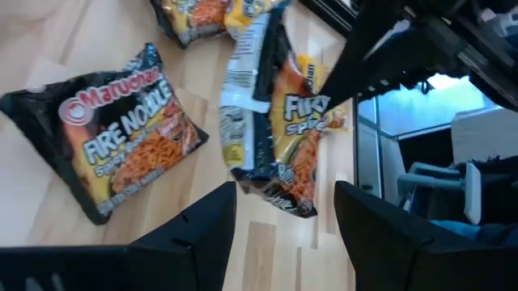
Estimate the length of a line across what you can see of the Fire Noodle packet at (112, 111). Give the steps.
True size ≈ 12.8 cm
Endpoints: (49, 163), (163, 71)
Apparent size = √((163 - 49)² + (163 - 71)²) = 146 px
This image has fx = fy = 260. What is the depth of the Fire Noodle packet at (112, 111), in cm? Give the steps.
Distance from the camera = focal length · true size / apparent size = 260 · 12.8 / 146 = 22.8 cm
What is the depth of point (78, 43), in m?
0.273
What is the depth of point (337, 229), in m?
0.457
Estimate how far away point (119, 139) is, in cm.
23.4
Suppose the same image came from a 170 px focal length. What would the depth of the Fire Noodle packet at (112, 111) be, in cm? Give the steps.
Distance from the camera = focal length · true size / apparent size = 170 · 12.8 / 146 = 14.9 cm
